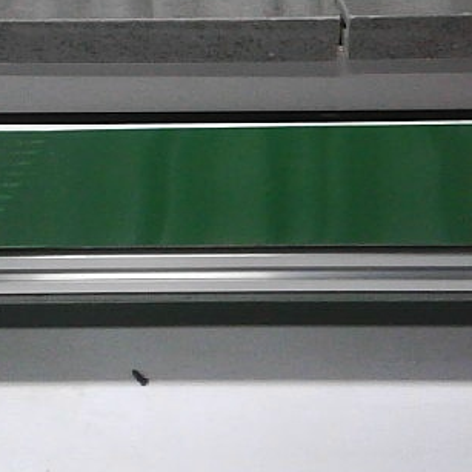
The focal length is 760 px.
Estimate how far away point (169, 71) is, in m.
0.683
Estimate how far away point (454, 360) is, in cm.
37.1
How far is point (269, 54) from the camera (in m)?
0.656
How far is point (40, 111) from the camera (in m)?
0.697
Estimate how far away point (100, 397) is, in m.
0.351
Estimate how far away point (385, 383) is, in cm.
35.7
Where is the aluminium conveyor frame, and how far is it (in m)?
(462, 272), 0.345 m
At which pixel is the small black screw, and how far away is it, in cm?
(143, 380), 36.1 cm
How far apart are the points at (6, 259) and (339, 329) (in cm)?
17.2
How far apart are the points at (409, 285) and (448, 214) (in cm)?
4.3
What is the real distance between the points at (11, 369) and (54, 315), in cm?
4.7
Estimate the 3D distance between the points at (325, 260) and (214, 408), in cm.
8.4
